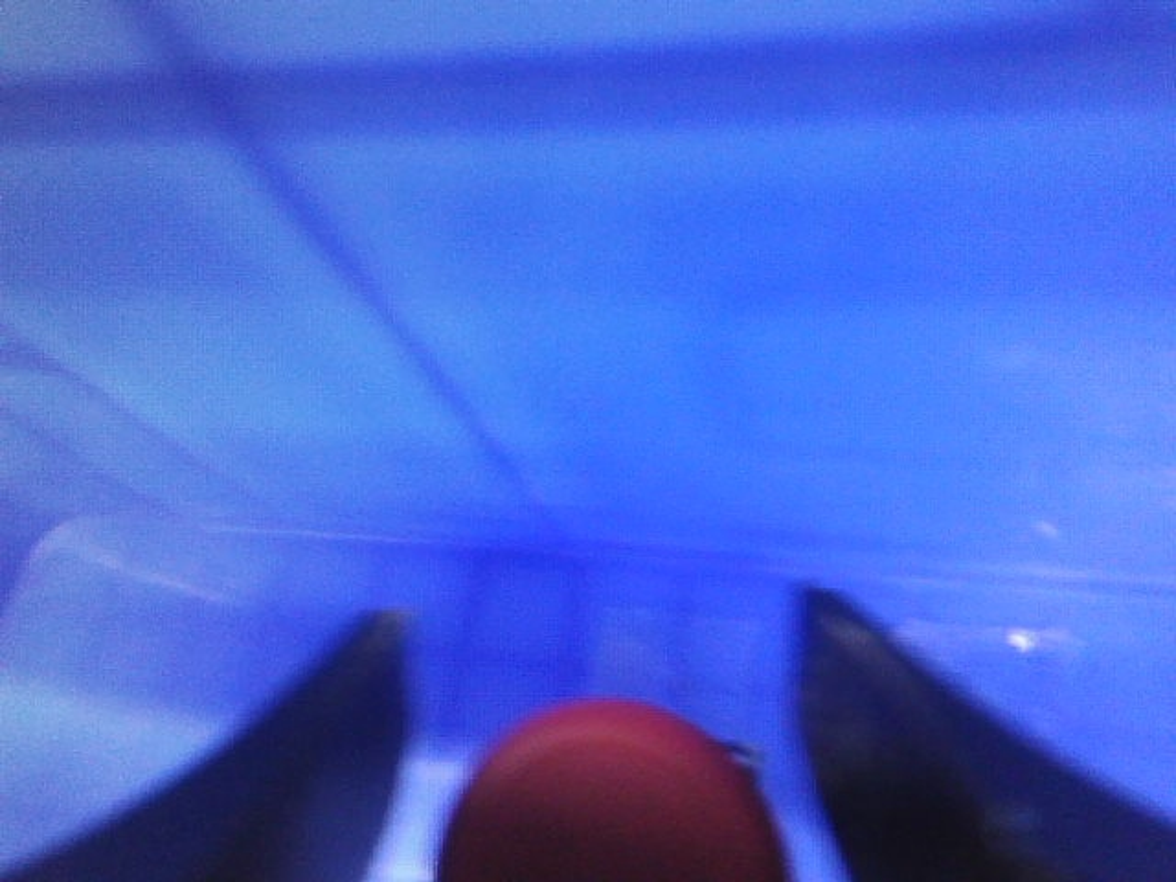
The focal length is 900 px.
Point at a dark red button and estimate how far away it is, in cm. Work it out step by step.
Location: (616, 800)
Edges: (463, 790), (763, 790)
Size in the image = 763 - 463 = 300 px
Actual size ≈ 3.3 cm
Distance = focal length × actual size / size in the image = 900 × 3.3 / 300 = 9.9 cm
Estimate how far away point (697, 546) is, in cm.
17.6
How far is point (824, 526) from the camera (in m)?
0.16
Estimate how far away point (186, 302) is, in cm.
11.9
